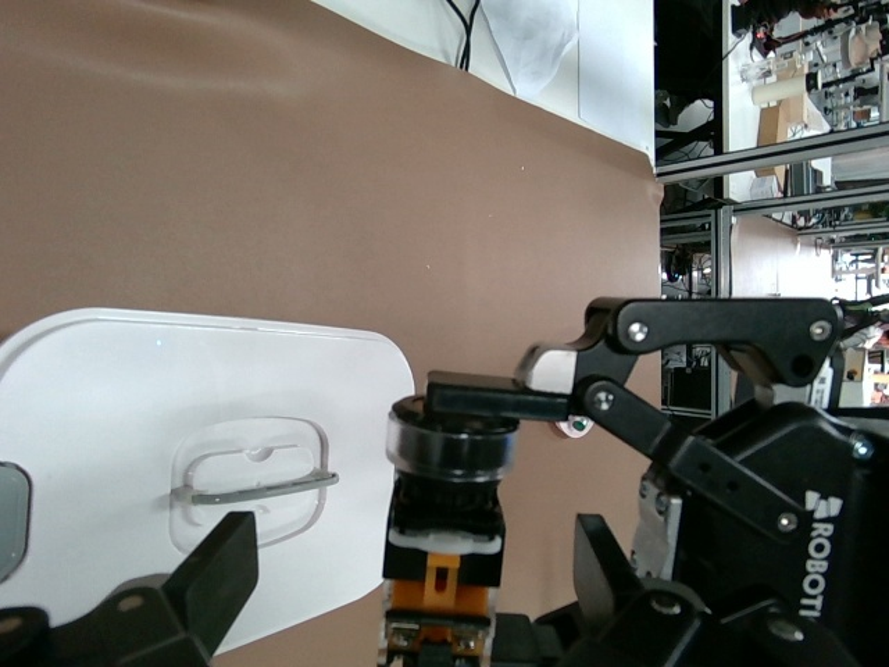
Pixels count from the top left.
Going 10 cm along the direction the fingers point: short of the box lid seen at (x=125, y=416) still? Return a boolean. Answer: true
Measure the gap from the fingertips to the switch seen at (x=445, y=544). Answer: Distance is 2.1 cm.
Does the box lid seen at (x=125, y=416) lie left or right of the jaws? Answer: Left, judging by the image.
